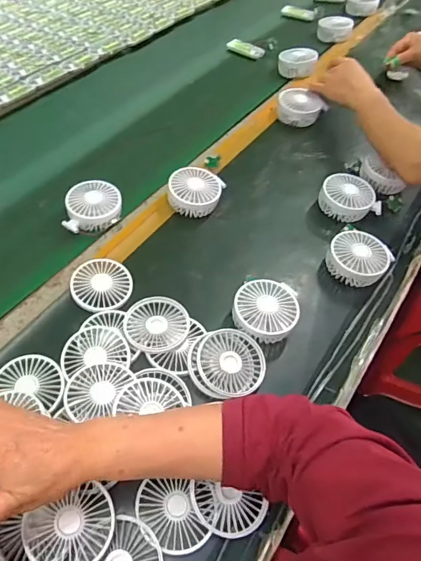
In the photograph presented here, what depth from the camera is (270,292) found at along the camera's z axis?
1.950 feet

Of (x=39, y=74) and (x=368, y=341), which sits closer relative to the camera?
(x=368, y=341)

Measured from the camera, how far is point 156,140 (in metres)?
0.804

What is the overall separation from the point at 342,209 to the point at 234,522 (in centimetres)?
51.1

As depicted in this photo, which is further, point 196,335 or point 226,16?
point 226,16

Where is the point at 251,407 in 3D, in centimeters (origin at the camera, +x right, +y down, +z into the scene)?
(3.7, 12.1, 40.2)

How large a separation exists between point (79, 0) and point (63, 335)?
1.073 metres

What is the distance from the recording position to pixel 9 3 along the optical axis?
1127mm

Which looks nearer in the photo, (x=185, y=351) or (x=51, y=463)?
(x=51, y=463)

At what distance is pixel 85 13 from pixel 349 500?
1277mm

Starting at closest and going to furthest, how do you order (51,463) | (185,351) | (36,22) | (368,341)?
(51,463) < (185,351) < (368,341) < (36,22)

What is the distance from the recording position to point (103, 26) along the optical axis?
3.537 ft

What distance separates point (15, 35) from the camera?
101.2 cm

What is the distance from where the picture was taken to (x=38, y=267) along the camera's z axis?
0.655 metres

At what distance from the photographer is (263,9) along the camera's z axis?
127.0 cm

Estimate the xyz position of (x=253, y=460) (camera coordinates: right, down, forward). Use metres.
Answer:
(0.037, 0.161, 0.377)

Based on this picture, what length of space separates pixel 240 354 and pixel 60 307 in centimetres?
25.8

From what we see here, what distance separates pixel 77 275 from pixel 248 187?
0.347 meters

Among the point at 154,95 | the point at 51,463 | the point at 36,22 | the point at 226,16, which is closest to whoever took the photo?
the point at 51,463

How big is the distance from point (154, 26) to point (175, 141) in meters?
0.509

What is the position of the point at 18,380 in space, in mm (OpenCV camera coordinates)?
(-241, 126, 503)

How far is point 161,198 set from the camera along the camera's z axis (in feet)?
2.372

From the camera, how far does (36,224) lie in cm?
67.2
